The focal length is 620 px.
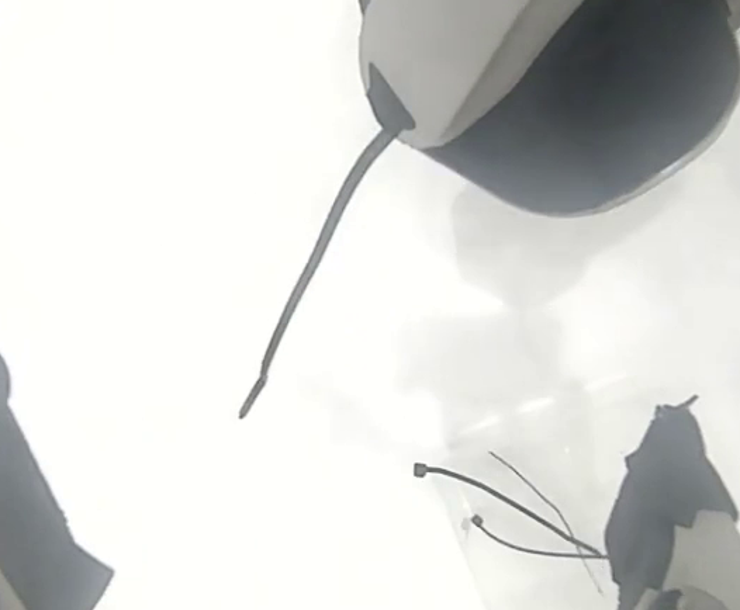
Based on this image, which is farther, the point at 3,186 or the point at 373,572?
the point at 3,186

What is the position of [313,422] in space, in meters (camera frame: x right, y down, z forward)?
(-0.029, 0.059, 0.298)

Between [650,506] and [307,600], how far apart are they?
24.1 centimetres

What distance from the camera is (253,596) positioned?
30.2 centimetres

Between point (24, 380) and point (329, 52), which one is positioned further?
point (24, 380)

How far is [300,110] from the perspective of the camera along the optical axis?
0.302m

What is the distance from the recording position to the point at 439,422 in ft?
0.935

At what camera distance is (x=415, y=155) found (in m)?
0.290

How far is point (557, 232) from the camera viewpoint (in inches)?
10.90

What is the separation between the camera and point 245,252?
0.306m

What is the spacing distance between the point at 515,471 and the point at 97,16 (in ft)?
0.976

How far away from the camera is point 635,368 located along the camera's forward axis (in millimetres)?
269

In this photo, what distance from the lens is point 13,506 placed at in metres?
0.092

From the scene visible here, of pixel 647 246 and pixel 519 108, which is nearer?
pixel 519 108

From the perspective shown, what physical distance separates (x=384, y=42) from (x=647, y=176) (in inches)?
1.61

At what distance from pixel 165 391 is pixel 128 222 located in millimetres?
88

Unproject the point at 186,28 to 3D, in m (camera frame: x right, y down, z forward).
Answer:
(-0.089, -0.127, 0.314)
